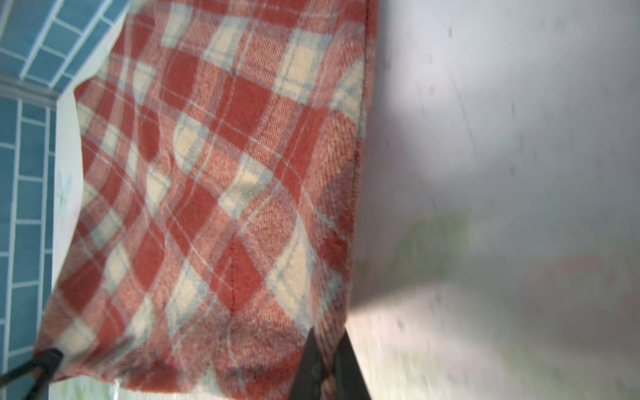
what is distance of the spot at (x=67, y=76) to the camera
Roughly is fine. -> 50 centimetres
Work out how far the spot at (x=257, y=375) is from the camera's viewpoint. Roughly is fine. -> 13 centimetres
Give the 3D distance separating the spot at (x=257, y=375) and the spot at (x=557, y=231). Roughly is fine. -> 17 centimetres
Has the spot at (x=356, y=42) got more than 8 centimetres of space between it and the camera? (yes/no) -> yes
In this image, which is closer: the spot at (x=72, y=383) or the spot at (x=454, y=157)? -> the spot at (x=454, y=157)
